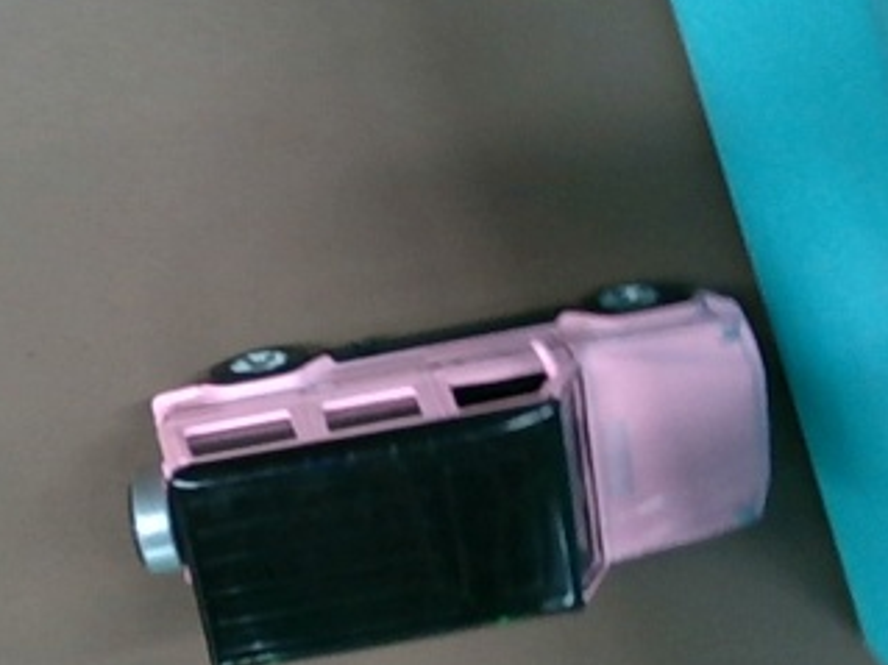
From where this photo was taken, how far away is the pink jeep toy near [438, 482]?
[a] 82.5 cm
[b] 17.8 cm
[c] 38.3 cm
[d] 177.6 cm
b
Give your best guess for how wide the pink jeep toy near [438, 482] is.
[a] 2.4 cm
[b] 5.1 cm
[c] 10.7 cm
b
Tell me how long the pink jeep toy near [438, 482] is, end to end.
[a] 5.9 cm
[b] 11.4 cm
b
